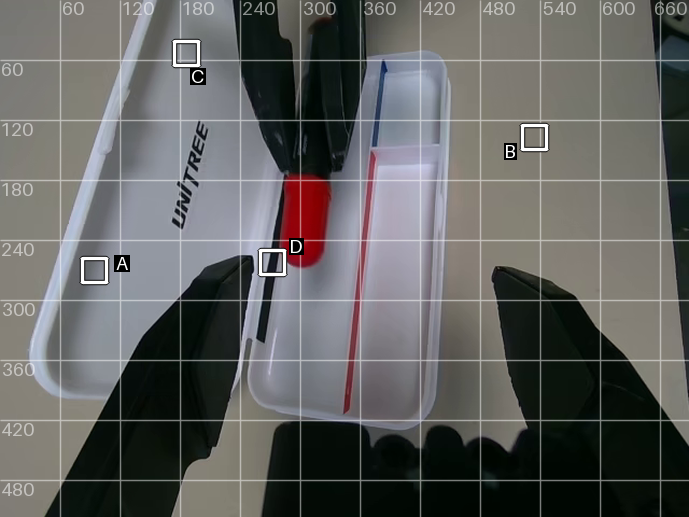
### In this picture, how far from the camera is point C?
195 millimetres

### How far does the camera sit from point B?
213 millimetres

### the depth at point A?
153 millimetres

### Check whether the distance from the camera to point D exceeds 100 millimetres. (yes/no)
yes

